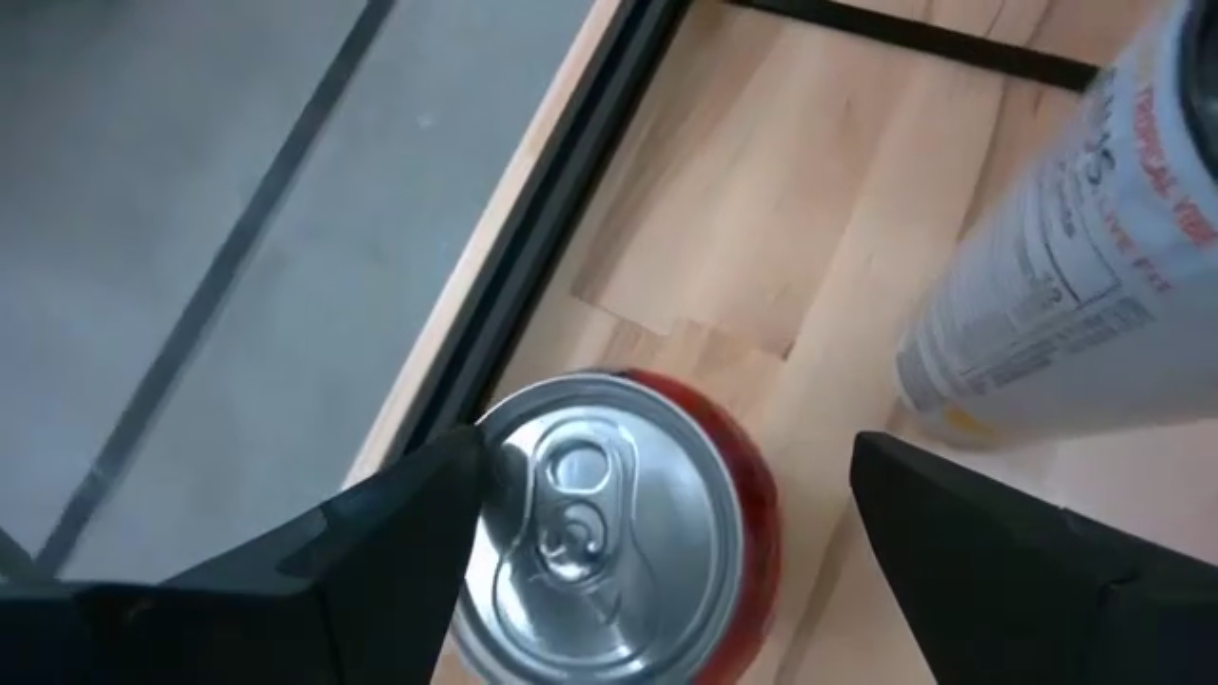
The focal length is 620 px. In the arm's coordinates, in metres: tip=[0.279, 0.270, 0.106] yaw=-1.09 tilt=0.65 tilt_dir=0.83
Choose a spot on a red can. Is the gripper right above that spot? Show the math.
Red can: at (619, 524)
Where the gripper would land: (671, 455)
Offset right in the image ≈ -0.007 m
Offset up in the image ≈ -0.011 m
Image right, in the arm's axes = (cos(yaw), sin(yaw)) = (cos(-1.09), sin(-1.09)) = (0.462, -0.887)
Image up, in the arm's axes = (-sin(yaw), cos(yaw)) = (0.887, 0.462)
Move = offset right * image right + offset up * image up = -0.007 * (0.462, -0.887) + (-0.011) * (0.887, 0.462) = (-0.013, 0.001) m
New position = tip + move = (0.279, 0.270) + (-0.013, 0.001) = (0.266, 0.271) m
Distance to move = sqrt((-0.013)^2 + 0.001^2) = 0.013 m
Lined up (within 0.02 m)? 0.013 < 0.02, so yes
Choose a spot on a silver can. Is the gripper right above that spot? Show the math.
Silver can: at (1076, 227)
Where the gripper would land: (671, 455)
Offset right in the image ≈ 0.060 m
Offset up in the image ≈ 0.029 m
Image right, in the arm's axes = (cos(yaw), sin(yaw)) = (cos(-1.09), sin(-1.09)) = (0.462, -0.887)
Image up, in the arm's axes = (-sin(yaw), cos(yaw)) = (0.887, 0.462)
Move = offset right * image right + offset up * image up = 0.060 * (0.462, -0.887) + 0.029 * (0.887, 0.462) = (0.053, -0.040) m
New position = tip + move = (0.279, 0.270) + (0.053, -0.040) = (0.332, 0.230) m
Distance to move = sqrt(0.053^2 + (-0.040)^2) = 0.066 m
Lined up (within 0.02 m)? 0.066 >= 0.02, so no
